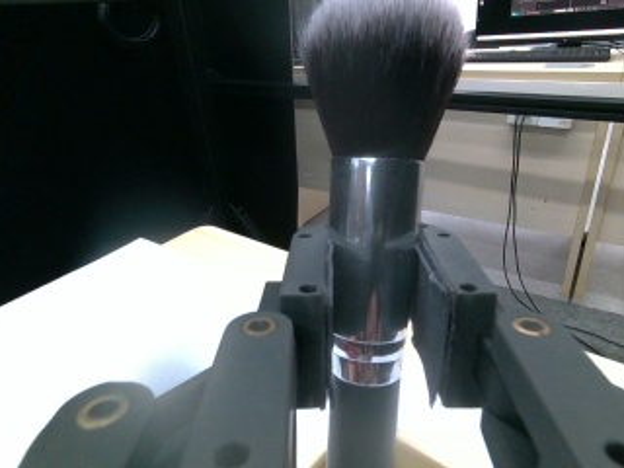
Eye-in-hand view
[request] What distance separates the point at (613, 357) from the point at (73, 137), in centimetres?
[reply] 158.6 centimetres
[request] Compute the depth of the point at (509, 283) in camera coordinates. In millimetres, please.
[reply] 1471 millimetres
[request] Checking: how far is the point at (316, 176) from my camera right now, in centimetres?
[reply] 167.7 centimetres
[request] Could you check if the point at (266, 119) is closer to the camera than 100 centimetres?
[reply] no
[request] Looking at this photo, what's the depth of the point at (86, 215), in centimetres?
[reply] 110.4 centimetres
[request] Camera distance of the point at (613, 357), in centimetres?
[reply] 117.0 centimetres
